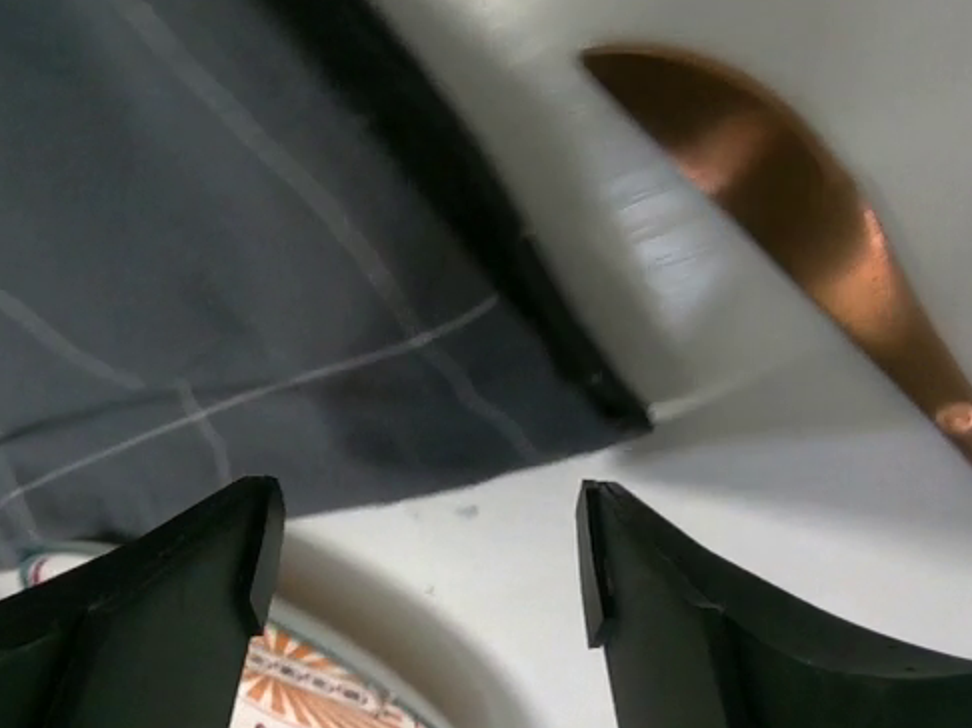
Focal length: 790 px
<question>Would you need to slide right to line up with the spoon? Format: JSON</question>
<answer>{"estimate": true}</answer>
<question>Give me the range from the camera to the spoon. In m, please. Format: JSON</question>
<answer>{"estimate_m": 0.101}</answer>
